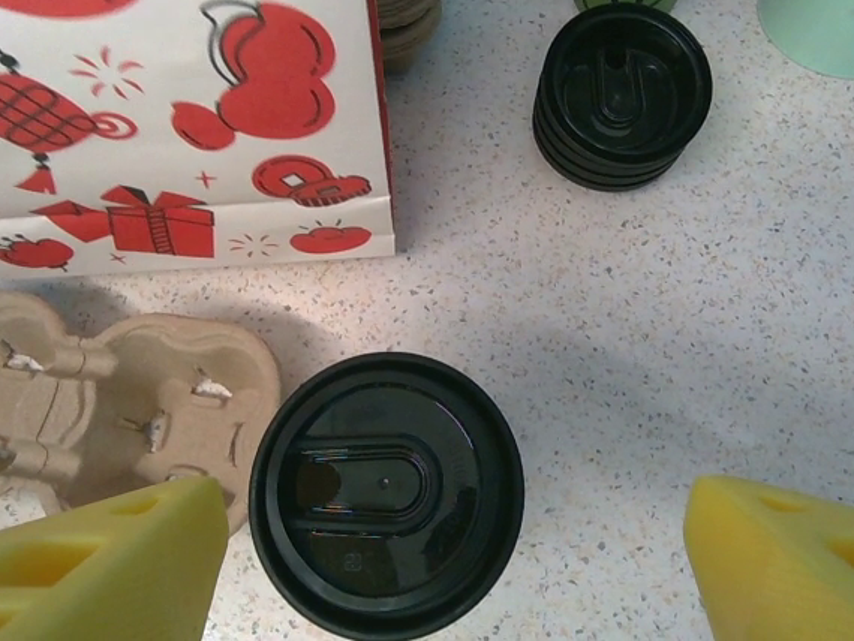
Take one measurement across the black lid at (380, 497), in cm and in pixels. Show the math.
Physical size ≈ 8.6 cm
Edge pixels: (250, 497), (522, 497)
Size in the image = 522 − 250 = 272 px
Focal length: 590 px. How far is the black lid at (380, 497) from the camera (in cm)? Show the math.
Depth = focal length × physical size / size in the image = 590 × 8.6 / 272 = 18.7 cm
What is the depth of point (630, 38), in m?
0.322
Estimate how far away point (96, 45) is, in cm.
18.3
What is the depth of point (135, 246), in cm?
29.3
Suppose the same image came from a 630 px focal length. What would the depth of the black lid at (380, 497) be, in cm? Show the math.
Depth = focal length × physical size / size in the image = 630 × 8.6 / 272 = 19.9 cm
